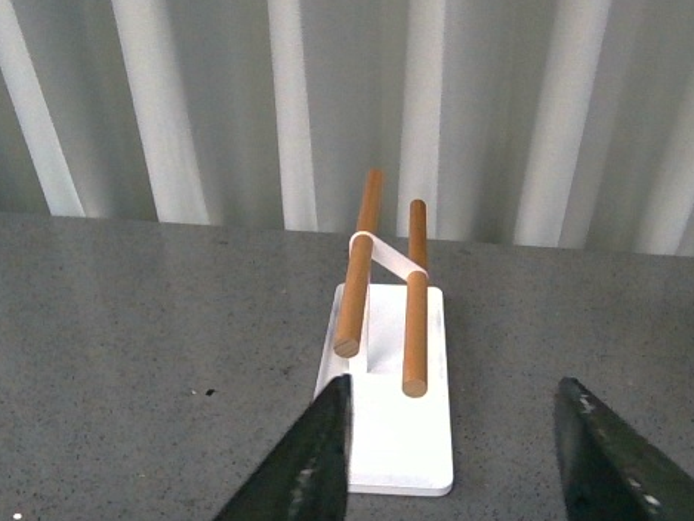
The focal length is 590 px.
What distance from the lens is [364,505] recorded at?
0.394m

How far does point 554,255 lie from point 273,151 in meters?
0.357

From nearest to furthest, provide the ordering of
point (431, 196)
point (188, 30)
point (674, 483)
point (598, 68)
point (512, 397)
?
1. point (674, 483)
2. point (512, 397)
3. point (598, 68)
4. point (188, 30)
5. point (431, 196)

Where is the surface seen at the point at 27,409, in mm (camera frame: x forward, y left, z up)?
(482, 252, -118)

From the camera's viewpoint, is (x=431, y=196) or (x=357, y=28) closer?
(x=357, y=28)

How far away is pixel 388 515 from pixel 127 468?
0.621ft

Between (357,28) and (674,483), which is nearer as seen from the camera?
(674,483)

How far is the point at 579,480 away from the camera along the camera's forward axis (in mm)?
85

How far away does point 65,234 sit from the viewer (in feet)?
2.409

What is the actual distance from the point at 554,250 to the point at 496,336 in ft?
0.655

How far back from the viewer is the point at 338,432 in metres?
0.087

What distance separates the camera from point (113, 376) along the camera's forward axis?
0.513 m

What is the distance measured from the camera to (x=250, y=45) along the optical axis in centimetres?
64.9

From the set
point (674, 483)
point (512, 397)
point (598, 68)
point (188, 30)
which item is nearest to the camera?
point (674, 483)

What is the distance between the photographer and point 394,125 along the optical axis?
678mm

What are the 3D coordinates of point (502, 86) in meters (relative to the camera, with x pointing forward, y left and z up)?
(0.641, -0.171, 0.191)

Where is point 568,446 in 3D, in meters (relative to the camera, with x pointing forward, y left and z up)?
(0.089, -0.035, -0.029)

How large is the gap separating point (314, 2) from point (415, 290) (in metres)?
0.325

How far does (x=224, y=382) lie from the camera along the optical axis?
0.504m

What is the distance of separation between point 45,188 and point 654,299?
72.1 cm

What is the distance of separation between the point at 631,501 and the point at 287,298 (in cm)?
54.7

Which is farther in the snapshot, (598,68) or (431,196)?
(431,196)

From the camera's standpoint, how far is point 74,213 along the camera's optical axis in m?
0.763
